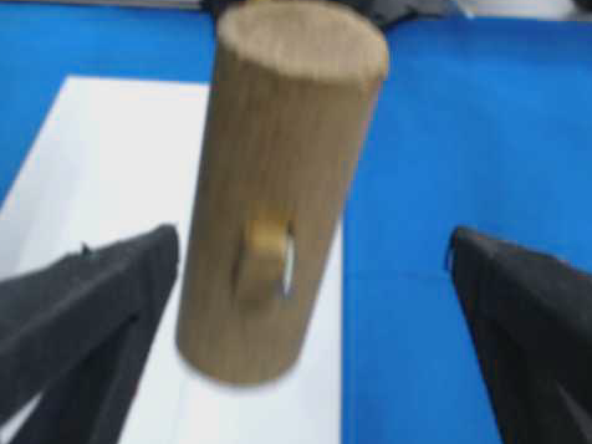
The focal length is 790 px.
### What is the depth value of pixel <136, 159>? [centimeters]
~56.0 cm

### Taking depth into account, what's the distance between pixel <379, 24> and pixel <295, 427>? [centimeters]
~41.6 cm

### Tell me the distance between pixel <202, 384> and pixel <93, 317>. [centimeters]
~30.3 cm

